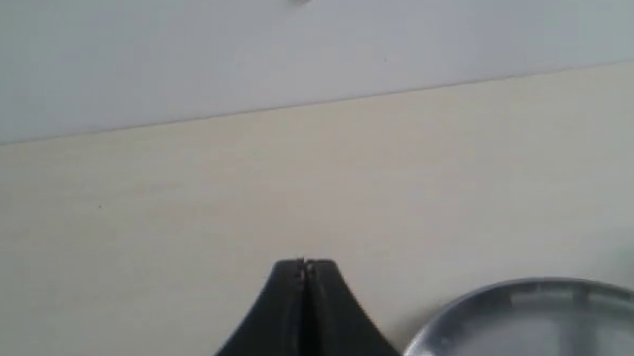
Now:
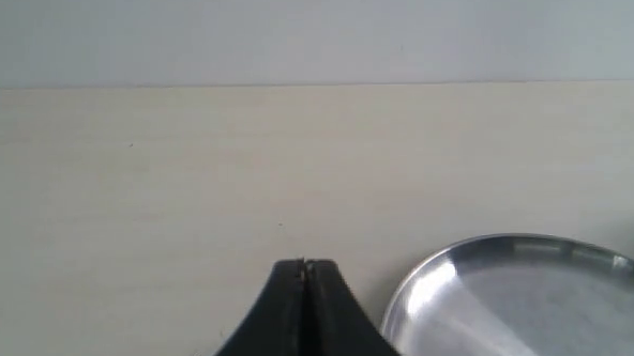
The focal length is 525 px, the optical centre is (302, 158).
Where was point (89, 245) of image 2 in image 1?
[60, 342]
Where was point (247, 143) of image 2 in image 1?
[227, 189]
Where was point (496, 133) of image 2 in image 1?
[495, 145]
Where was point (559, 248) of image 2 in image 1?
[572, 293]
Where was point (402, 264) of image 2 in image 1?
[403, 330]
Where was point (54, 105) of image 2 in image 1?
[15, 163]
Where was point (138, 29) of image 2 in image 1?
[95, 72]
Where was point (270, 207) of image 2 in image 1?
[255, 270]
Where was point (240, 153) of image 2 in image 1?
[219, 203]
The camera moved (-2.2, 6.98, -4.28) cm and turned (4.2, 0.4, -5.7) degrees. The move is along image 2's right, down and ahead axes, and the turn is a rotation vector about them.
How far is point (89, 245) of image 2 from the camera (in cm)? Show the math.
Match in image 1: (60, 342)
Lens distortion: small
With the camera's turn undone = (60, 342) rotated by (-4.2, -0.4, 5.7) degrees = (29, 361)
Parallax in y = 361 - 245 = 116 px
Pixels from centre = 361 - 158 = 203 px
Depth = (focal length · move down - pixels from centre · move ahead) / parallax = (525 · 6.98 - 203 · (-4.28)) / 116 = (3664.5 - (-868.84)) / 116 = 4533.34 / 116 = 39.1 cm
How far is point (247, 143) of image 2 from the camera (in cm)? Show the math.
Match in image 1: (227, 189)
Lens distortion: small
With the camera's turn undone = (227, 189) rotated by (-4.2, -0.4, 5.7) degrees = (218, 220)
Parallax in y = 220 - 143 = 77 px
Pixels from centre = 220 - 158 = 62 px
Depth = (focal length · move down - pixels from centre · move ahead) / parallax = (525 · 6.98 - 62 · (-4.28)) / 77 = (3664.5 - (-265.36)) / 77 = 3929.86 / 77 = 51.0 cm
